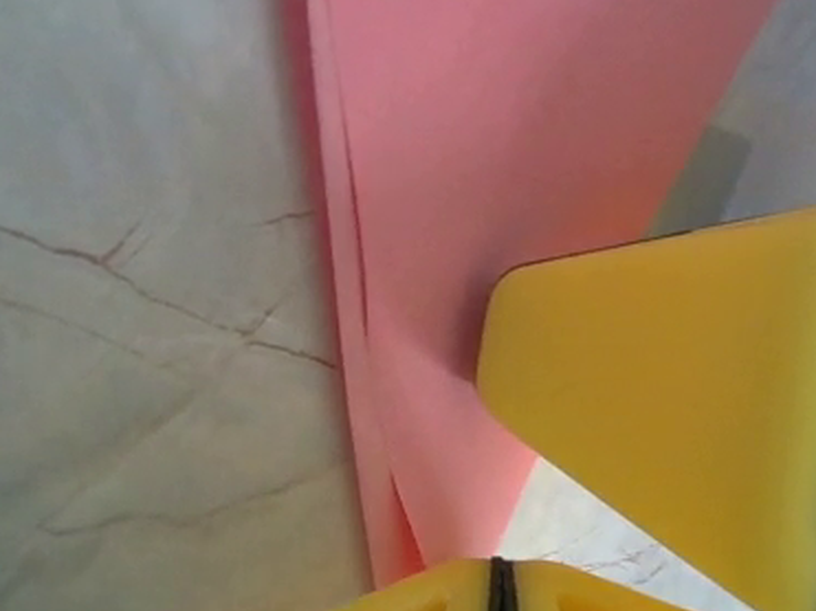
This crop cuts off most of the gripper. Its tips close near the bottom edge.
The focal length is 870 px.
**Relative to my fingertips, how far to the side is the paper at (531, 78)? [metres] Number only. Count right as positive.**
0.003

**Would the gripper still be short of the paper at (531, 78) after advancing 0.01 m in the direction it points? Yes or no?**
yes

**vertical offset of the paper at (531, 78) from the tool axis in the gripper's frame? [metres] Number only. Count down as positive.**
-0.051

